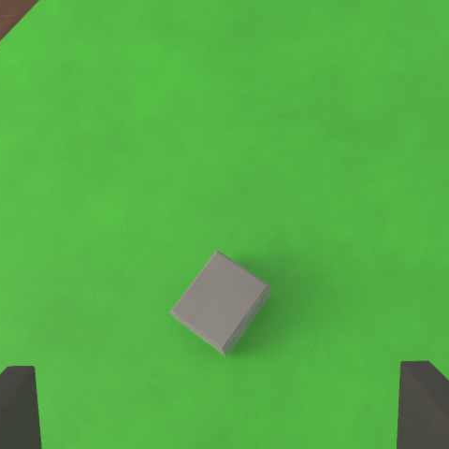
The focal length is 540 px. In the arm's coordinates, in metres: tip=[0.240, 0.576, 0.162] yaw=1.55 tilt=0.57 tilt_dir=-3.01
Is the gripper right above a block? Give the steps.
Block: at (222, 302)
Where the gripper would land: (236, 419)
Offset right in the picture ≈ -0.003 m
Offset up in the picture ≈ 0.039 m
Picture right, in the arm's axes = (cos(yaw), sin(yaw)) = (cos(1.55), sin(1.55)) = (0.021, 1.000)
Picture up, in the arm's axes = (-sin(yaw), cos(yaw)) = (-1.000, 0.021)
Move = offset right × picture right + offset up × picture up = -0.003 × (0.021, 1.000) + 0.039 × (-1.000, 0.021) = (-0.039, -0.002) m
Target = tip + move = (0.240, 0.576) + (-0.039, -0.002) = (0.201, 0.574) m
Distance to move = √((-0.039)² + (-0.002)²) = 0.039 m
Lined up (within 0.02 m)? 0.039 ≥ 0.02, so no
